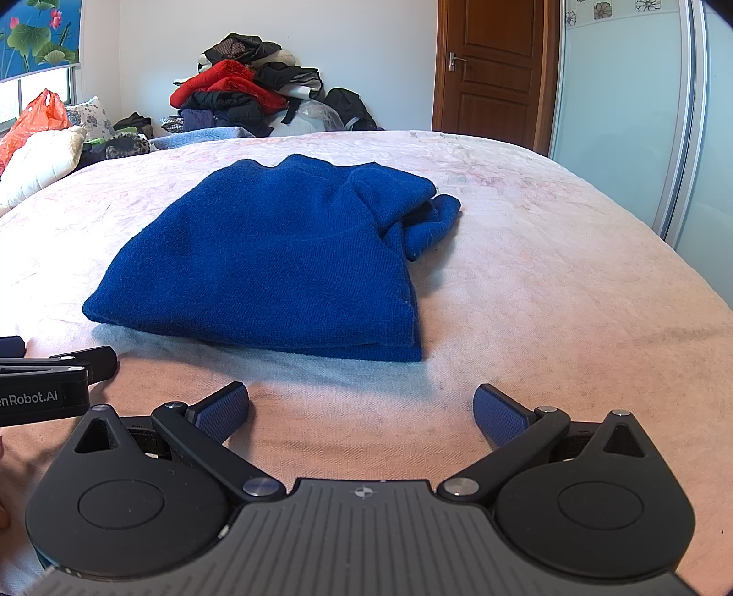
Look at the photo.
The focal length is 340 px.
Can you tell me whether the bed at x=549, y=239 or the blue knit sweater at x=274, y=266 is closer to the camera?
The blue knit sweater.

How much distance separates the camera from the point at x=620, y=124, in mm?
682 mm.

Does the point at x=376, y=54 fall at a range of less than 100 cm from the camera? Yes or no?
No.

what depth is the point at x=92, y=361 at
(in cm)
13.3 cm.

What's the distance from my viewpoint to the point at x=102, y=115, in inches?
64.5 in.

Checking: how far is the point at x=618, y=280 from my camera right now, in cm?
22.5 cm.

